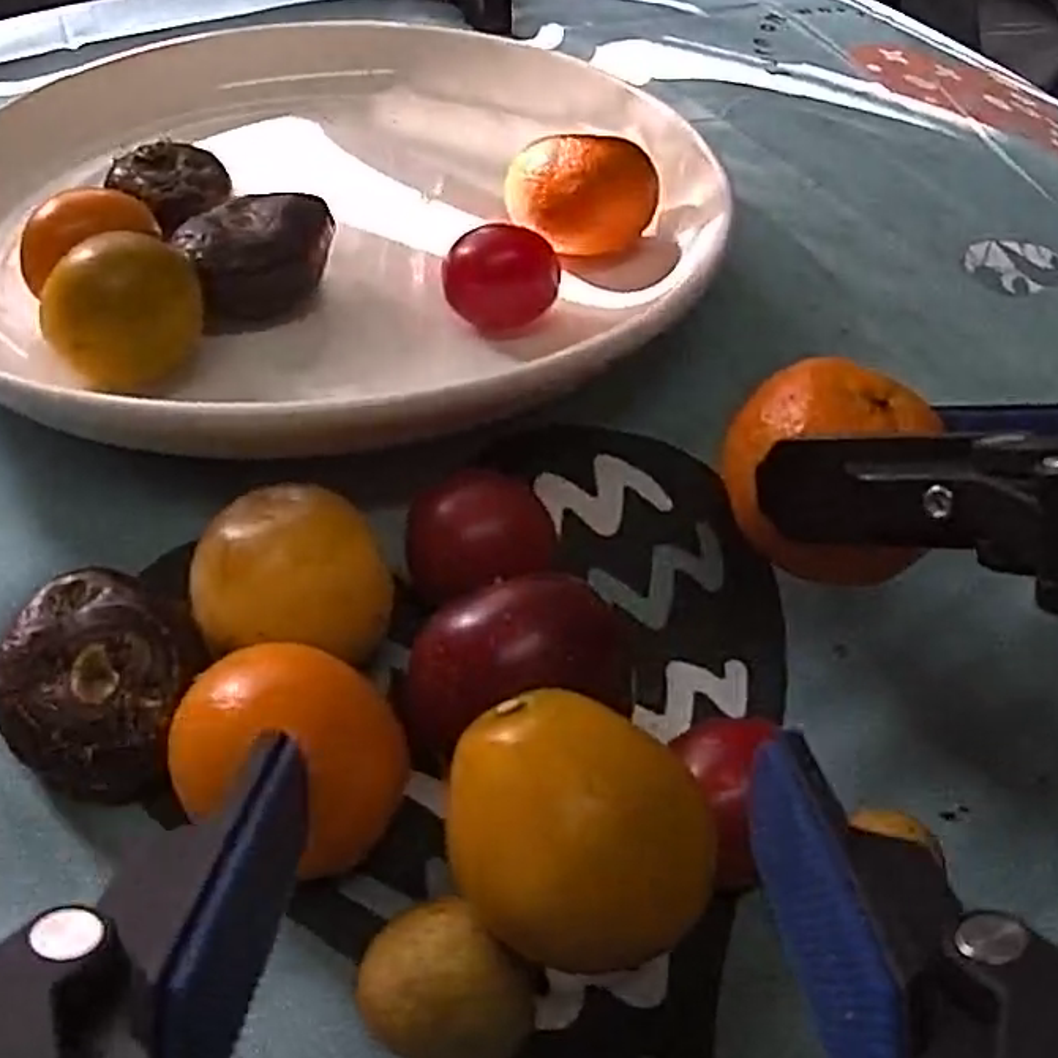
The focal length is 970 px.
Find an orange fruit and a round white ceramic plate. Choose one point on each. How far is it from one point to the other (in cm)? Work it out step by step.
Orange fruit: at (302, 692), depth ≈ 14.6 cm
Round white ceramic plate: at (389, 120), depth ≈ 35.0 cm
Gap across the image ≈ 17.6 cm
Depth gap = 35.0 - 14.6 = 20.4 cm
Total distance = √(gap across the image² + depth gap²) = √(17.6² + 20.4²) = 26.9 cm
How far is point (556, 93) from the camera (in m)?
0.343
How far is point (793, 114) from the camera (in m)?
0.384
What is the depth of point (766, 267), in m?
0.303
